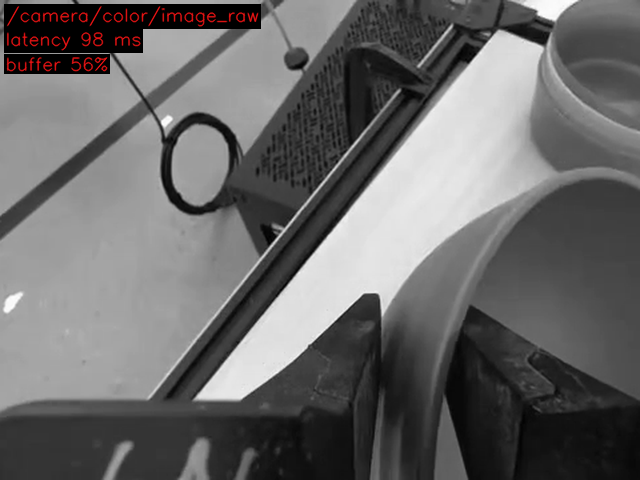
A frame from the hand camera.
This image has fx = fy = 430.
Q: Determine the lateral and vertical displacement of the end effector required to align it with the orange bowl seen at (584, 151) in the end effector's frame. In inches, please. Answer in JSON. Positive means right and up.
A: {"right_in": 4.6, "up_in": 0.8}
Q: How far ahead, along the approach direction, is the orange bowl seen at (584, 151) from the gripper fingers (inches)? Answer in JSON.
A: {"answer_in": 6.5}
